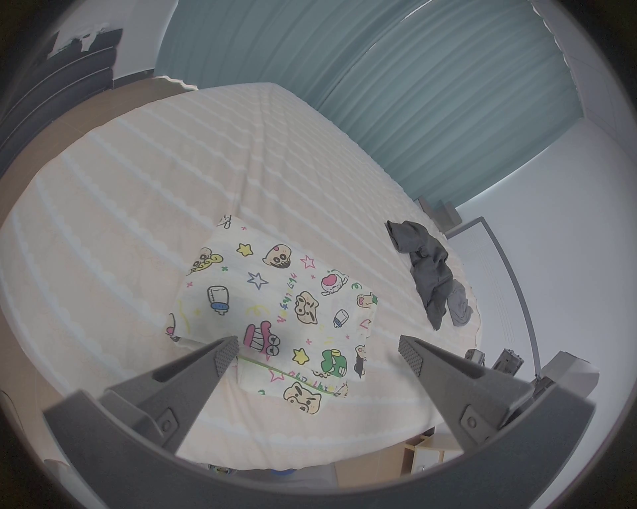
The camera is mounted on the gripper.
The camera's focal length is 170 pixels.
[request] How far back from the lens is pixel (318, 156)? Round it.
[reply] approximately 0.6 m
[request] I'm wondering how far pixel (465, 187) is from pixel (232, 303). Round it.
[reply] approximately 2.2 m
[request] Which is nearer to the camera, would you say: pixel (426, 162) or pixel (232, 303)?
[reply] pixel (232, 303)
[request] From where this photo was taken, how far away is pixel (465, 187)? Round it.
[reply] approximately 1.4 m
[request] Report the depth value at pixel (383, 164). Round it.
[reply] approximately 1.4 m
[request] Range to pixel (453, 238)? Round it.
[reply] approximately 1.5 m
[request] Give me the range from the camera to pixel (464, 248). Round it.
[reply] approximately 1.3 m
